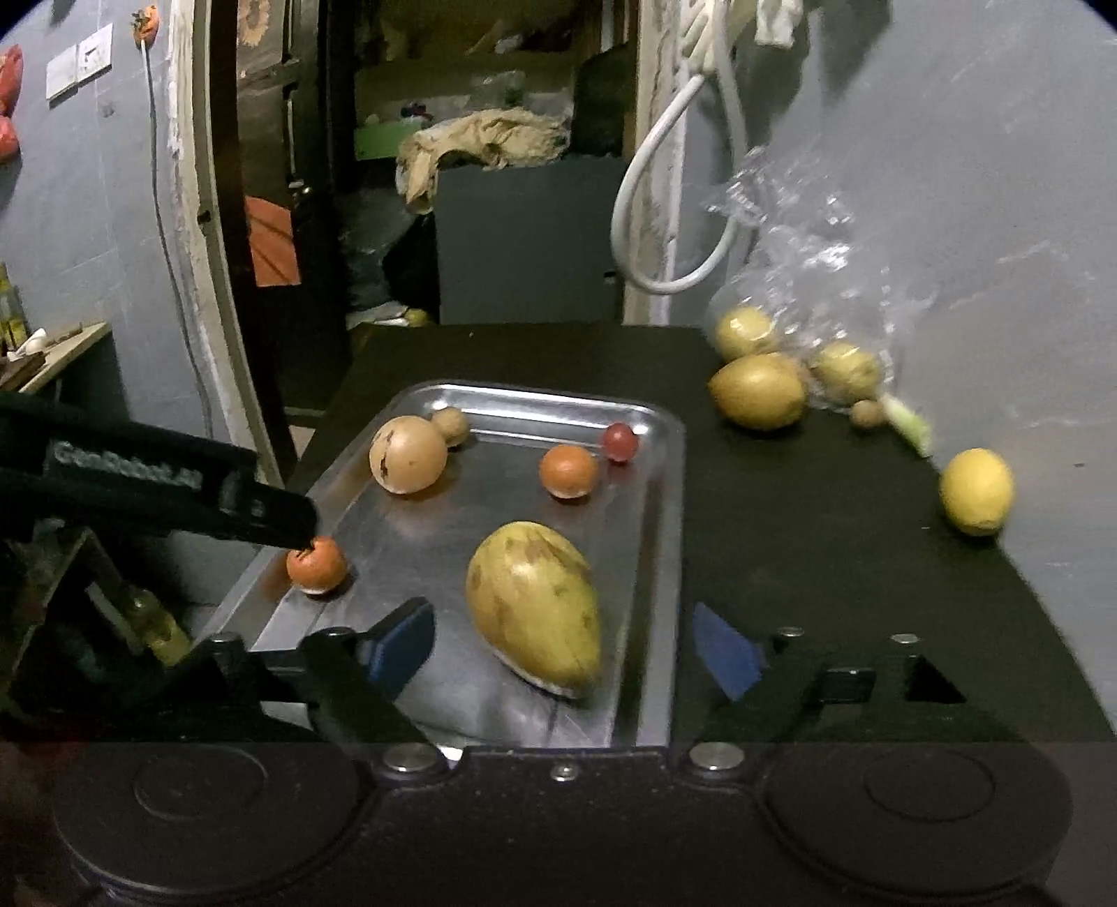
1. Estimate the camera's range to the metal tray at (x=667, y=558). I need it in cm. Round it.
Roughly 25 cm
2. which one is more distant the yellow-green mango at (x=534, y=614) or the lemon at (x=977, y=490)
The lemon
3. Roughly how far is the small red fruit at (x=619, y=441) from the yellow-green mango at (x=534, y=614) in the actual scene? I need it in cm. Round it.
Roughly 16 cm
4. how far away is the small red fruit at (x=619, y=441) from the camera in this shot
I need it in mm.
Roughly 323 mm
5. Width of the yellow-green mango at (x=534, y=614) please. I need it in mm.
Roughly 67 mm
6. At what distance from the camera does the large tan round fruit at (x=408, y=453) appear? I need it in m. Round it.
Roughly 0.29 m
